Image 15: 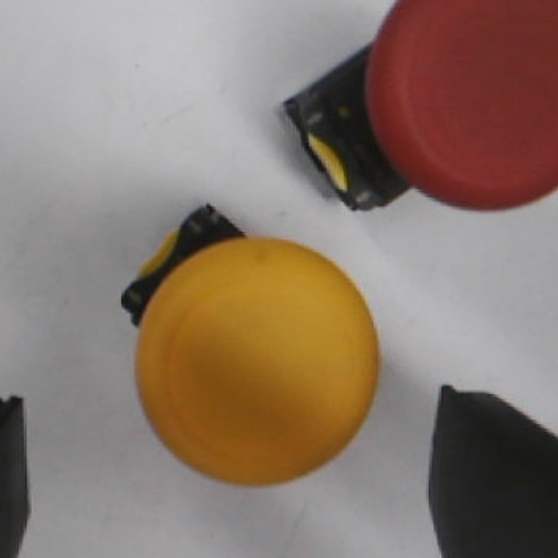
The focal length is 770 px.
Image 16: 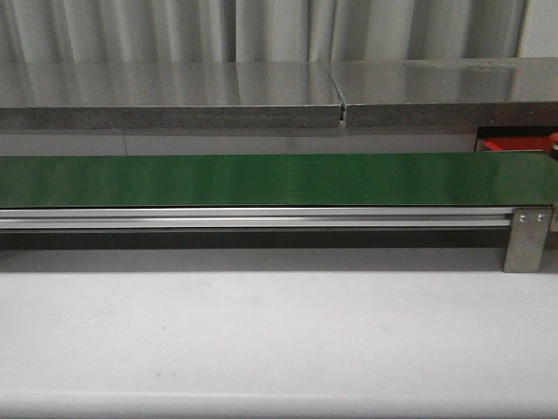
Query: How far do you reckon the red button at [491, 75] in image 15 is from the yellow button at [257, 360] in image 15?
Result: 56mm
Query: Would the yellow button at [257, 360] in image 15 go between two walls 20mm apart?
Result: No
